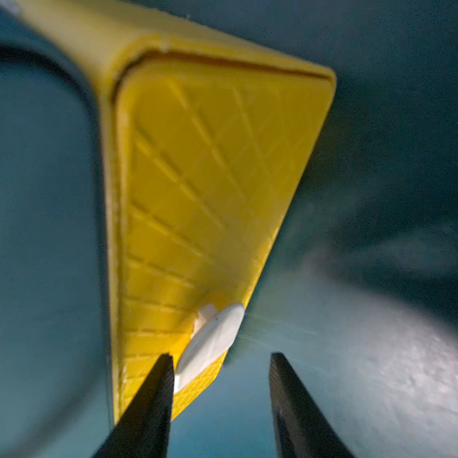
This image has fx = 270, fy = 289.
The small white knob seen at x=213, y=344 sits 0.10 m from the camera.
